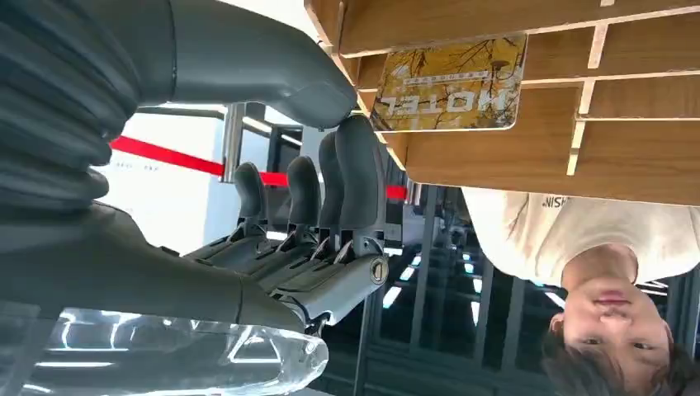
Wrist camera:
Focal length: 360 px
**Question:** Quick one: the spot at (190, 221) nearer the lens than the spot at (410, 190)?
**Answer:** No

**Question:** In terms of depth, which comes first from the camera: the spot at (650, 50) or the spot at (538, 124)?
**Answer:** The spot at (650, 50)

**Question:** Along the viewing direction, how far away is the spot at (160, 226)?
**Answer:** 3129 millimeters

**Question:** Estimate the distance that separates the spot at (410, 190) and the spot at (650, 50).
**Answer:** 1262 millimeters

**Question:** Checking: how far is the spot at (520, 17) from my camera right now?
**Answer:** 122 millimeters

